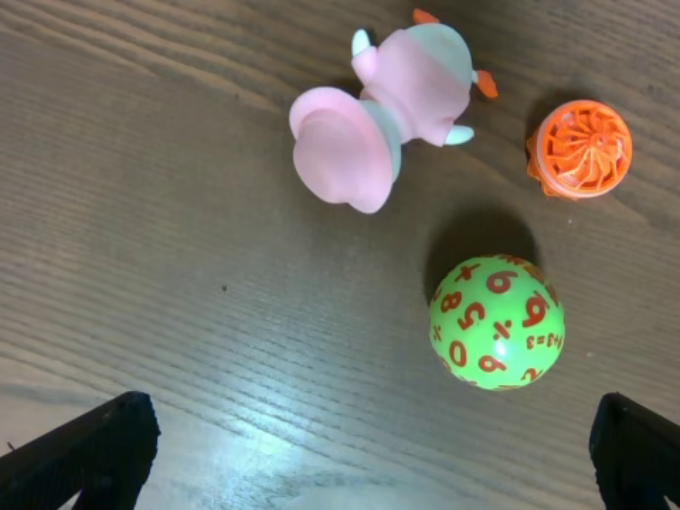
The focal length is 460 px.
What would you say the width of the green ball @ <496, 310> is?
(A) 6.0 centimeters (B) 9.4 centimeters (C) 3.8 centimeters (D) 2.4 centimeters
(A)
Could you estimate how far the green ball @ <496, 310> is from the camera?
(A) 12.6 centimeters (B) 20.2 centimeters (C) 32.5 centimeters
(B)
